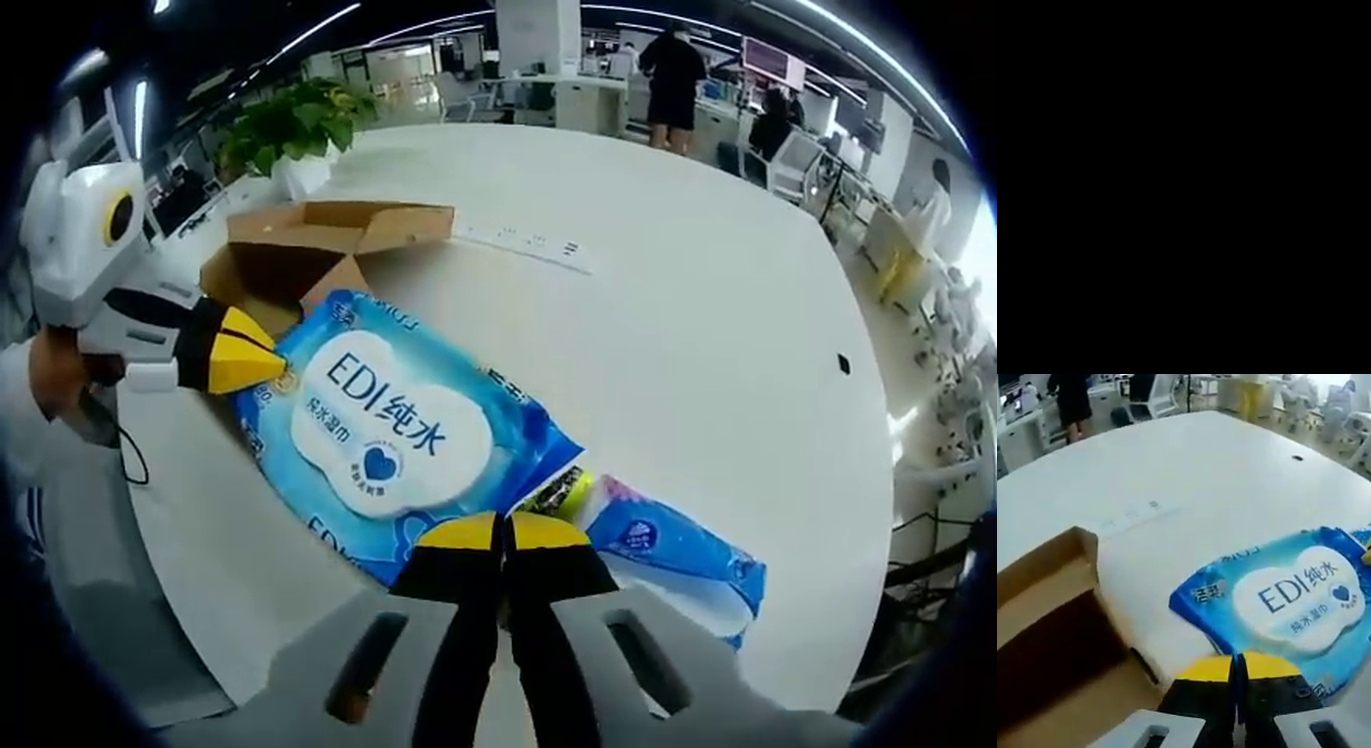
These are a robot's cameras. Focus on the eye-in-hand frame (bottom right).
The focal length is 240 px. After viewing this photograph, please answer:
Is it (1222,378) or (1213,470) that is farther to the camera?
(1222,378)

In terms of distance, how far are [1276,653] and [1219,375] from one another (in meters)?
3.845

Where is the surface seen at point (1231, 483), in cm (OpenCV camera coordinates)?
(8.5, -14.8, 41.8)

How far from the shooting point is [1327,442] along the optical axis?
8.243 ft

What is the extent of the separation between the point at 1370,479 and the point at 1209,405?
313.4cm

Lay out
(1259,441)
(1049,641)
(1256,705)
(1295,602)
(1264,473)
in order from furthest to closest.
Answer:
(1259,441)
(1264,473)
(1049,641)
(1295,602)
(1256,705)

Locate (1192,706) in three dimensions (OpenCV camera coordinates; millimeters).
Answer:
(0, 47, 66)

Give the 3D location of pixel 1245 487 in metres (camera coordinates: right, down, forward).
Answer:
(0.110, -0.136, 0.404)

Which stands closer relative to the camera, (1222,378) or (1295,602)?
(1295,602)

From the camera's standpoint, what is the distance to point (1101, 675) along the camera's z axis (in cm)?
20.6

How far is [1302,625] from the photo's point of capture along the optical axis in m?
0.126

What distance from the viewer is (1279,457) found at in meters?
0.494

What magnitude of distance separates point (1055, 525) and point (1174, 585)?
27.3cm

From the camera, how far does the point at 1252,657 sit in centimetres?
10.0

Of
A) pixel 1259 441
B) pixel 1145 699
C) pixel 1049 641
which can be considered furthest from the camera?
pixel 1259 441

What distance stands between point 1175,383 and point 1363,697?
2.972 metres

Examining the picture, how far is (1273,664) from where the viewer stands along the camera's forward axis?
90 mm

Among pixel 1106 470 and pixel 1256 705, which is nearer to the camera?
pixel 1256 705

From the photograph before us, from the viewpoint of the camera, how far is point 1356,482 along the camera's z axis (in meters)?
0.412

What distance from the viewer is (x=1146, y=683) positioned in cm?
19.9

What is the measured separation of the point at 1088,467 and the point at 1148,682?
0.528 meters

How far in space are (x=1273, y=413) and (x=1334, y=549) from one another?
4155mm

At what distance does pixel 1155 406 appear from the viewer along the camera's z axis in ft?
6.923
